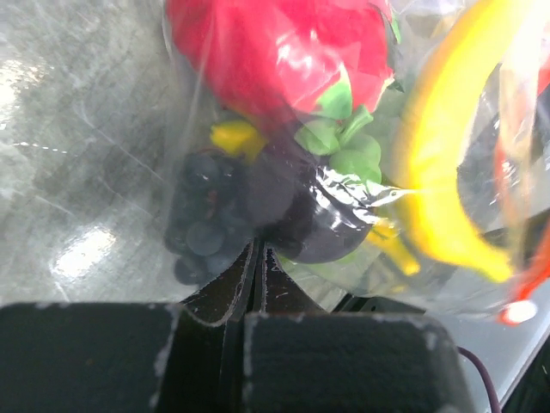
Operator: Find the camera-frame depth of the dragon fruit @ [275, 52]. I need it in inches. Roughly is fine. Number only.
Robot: 5
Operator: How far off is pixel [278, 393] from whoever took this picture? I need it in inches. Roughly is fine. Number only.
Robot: 1
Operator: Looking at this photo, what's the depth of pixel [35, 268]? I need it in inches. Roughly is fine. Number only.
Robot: 7
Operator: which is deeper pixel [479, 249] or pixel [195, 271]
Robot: pixel [195, 271]
